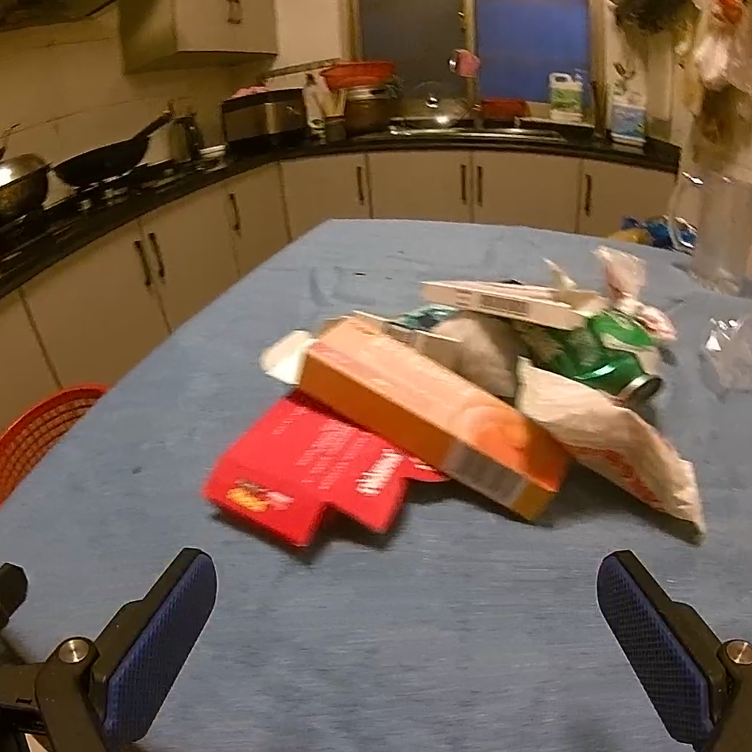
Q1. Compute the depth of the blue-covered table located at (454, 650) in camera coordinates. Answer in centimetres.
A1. Close to 18 cm.

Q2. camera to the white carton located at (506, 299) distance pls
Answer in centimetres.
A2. Its depth is about 28 cm.

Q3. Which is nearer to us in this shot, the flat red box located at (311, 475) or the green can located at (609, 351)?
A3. The flat red box, by the look of it.

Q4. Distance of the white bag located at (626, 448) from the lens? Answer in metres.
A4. Somewhere near 0.22 m.

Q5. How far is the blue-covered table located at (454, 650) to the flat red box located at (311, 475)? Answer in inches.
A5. Looks like 4 in.

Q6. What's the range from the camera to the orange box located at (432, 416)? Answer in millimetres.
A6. 236 mm.

